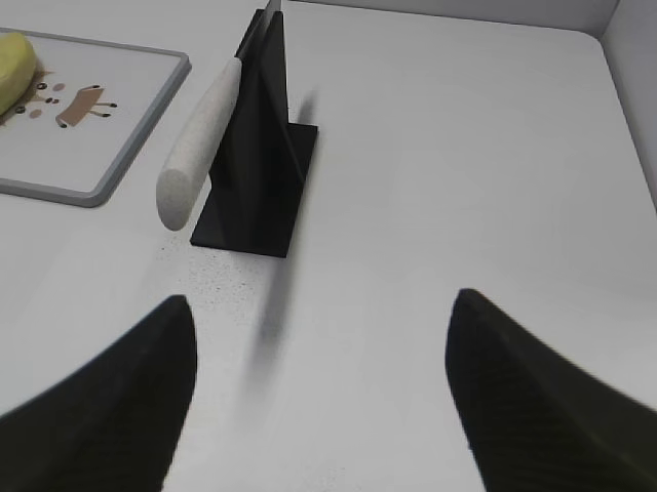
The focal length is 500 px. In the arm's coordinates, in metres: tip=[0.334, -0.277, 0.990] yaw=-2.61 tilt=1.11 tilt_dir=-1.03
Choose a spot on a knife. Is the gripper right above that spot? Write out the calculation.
Knife: at (181, 179)
Spot straight below the gripper: below the picture
Gap right in the picture ≈ -0.070 m
Gap up in the picture ≈ 0.120 m
Picture right, in the arm's axes = (cos(yaw), sin(yaw)) = (cos(-2.61), sin(-2.61)) = (-0.862, -0.507)
Picture up, in the arm's axes = (-sin(yaw), cos(yaw)) = (0.507, -0.862)
Move = gap right * picture right + gap up * picture up = -0.070 * (-0.862, -0.507) + 0.120 * (0.507, -0.862) = (0.121, -0.068) m
Target = tip + move = (0.334, -0.277) + (0.121, -0.068) = (0.455, -0.345) m
Distance to move = sqrt(0.121^2 + (-0.068)^2) = 0.139 m
Lined up (within 0.02 m)? 0.139 >= 0.02, so no
